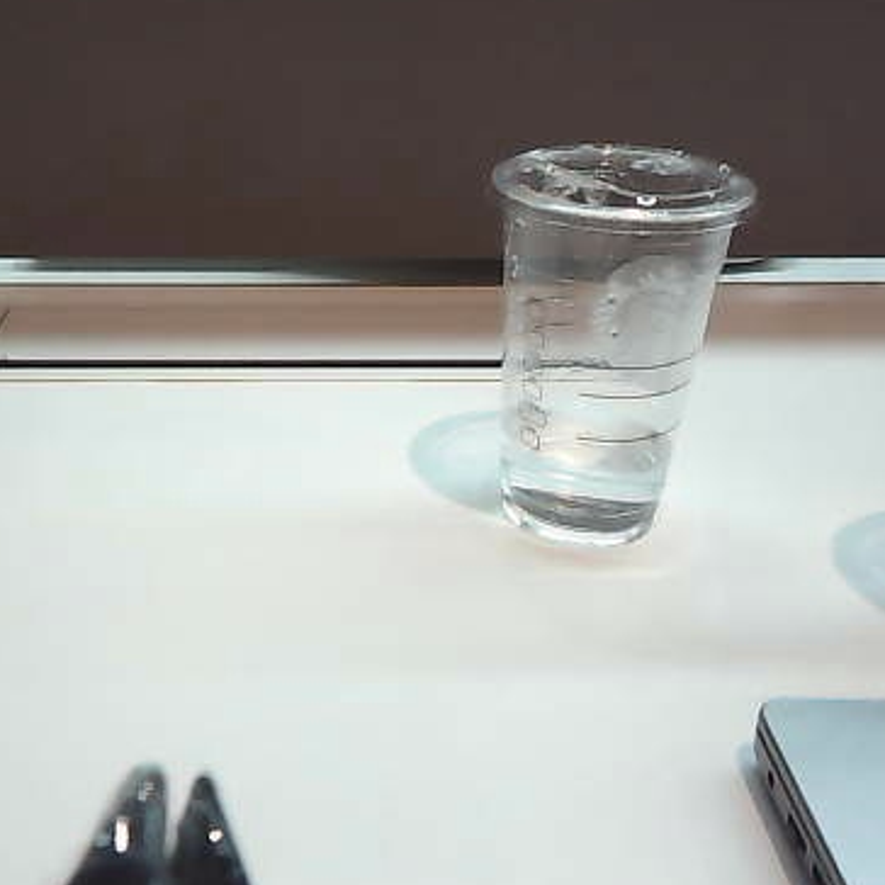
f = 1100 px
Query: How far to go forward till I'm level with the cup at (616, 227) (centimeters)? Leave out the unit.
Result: 31.2
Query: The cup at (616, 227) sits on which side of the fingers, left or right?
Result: right
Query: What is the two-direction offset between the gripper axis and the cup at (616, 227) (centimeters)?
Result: 12.7 right, 6.7 down
